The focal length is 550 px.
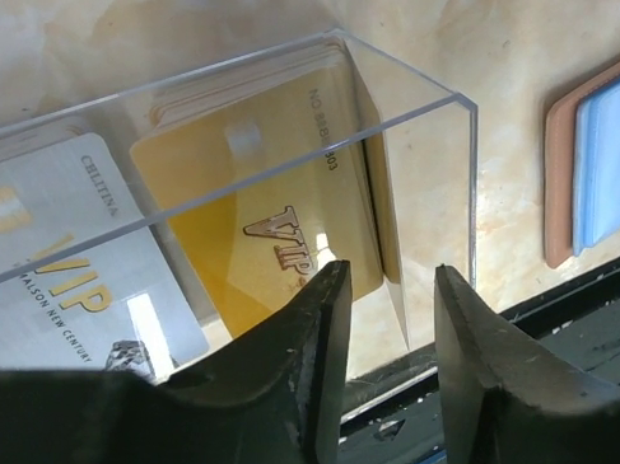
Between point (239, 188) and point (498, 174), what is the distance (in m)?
0.133

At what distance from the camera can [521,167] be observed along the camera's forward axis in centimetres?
23.5

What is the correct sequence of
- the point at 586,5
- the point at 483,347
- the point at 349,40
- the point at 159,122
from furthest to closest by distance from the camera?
the point at 586,5 > the point at 349,40 > the point at 159,122 > the point at 483,347

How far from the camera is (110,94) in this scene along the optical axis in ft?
0.500

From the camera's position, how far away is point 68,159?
145 millimetres

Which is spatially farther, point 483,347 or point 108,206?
point 108,206

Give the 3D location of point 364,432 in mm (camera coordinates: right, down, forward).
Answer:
(30, 106, 293)

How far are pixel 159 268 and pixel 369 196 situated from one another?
6.5cm

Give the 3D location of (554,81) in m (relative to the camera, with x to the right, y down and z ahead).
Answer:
(0.102, -0.063, 0.215)

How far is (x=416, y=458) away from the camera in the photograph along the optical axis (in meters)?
0.331

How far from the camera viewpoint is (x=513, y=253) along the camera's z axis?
0.267 meters

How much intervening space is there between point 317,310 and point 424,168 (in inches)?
4.71

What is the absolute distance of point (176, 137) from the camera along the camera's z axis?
0.470 feet

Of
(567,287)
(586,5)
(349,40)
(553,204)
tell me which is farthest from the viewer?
(567,287)

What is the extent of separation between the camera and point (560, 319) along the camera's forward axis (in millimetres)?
329

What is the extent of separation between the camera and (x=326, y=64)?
151 millimetres

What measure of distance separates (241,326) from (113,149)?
64 mm

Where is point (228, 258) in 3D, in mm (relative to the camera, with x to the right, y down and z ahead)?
(-22, 7, 161)

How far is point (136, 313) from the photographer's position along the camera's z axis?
0.568 ft

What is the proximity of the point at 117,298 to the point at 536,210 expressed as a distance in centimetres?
18.9

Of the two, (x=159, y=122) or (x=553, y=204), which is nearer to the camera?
(x=159, y=122)

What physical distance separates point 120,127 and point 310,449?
3.98 inches

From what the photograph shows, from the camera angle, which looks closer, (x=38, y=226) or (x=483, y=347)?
(x=483, y=347)
